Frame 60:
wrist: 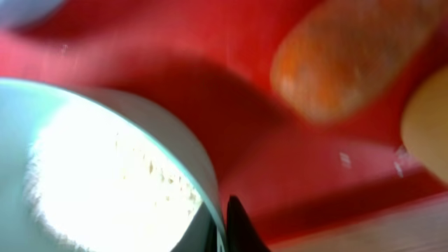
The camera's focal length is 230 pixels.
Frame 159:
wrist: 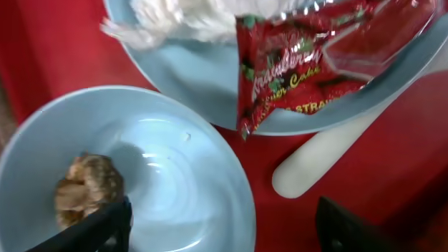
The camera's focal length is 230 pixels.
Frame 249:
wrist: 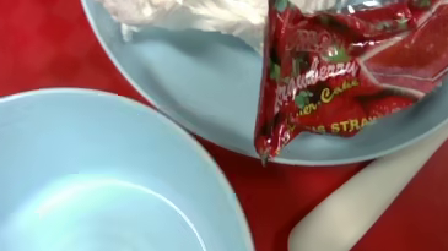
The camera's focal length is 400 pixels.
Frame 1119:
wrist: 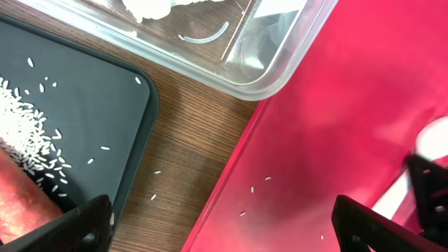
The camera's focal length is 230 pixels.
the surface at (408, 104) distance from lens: 248 mm
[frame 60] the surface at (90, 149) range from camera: 111 mm
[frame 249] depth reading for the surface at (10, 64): 171 mm
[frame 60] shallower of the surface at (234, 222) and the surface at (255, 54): The surface at (234, 222)
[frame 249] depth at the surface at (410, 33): 160 mm
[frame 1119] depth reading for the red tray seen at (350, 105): 233 mm
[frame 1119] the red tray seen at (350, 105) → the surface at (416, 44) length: 89 mm
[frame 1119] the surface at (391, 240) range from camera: 63 mm
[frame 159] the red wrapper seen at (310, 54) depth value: 118 mm
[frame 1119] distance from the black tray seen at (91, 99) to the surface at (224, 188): 146 mm
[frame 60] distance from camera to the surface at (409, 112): 120 mm
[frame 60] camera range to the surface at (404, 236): 154 mm
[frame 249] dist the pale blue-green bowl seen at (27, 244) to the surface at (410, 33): 167 mm
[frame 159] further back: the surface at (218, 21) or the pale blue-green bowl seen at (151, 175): The pale blue-green bowl seen at (151, 175)
